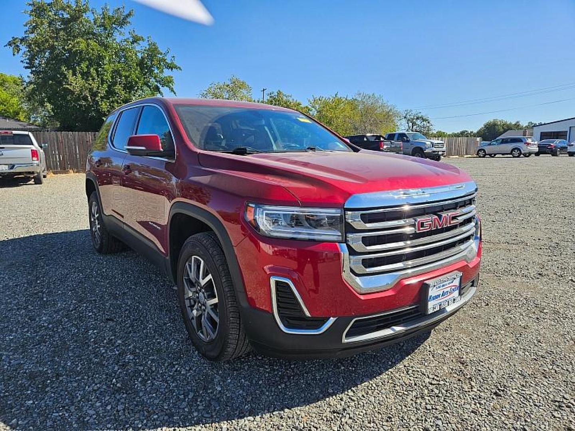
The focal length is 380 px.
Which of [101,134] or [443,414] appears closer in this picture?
[443,414]

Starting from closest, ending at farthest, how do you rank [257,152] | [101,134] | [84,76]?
[257,152] < [101,134] < [84,76]

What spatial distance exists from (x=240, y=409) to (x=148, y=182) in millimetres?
2058

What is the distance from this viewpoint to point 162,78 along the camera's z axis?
25.7 m

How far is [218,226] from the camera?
90.4 inches

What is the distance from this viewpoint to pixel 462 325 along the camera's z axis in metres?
3.08

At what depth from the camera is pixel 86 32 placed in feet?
78.7

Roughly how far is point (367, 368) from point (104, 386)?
167 cm

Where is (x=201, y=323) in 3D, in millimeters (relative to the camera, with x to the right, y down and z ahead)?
(-604, 754, 2652)

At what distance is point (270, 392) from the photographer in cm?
230

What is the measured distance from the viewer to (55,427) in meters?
2.00

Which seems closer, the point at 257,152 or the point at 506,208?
the point at 257,152

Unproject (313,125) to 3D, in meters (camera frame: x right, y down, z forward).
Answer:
(0.28, -0.97, 4.11)

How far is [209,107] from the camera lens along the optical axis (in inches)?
140

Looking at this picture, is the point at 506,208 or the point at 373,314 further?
the point at 506,208

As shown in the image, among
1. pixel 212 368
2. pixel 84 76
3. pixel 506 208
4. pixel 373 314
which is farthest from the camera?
pixel 84 76

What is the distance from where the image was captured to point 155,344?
2.84 metres

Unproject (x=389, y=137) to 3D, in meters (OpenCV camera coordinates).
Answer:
(7.08, -5.47, 26.48)

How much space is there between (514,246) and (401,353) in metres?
3.36

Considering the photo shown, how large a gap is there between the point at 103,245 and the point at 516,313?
4.65 meters

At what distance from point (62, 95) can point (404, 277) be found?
2524cm

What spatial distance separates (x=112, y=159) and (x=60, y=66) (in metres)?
22.8

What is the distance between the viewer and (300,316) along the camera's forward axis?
2.02m
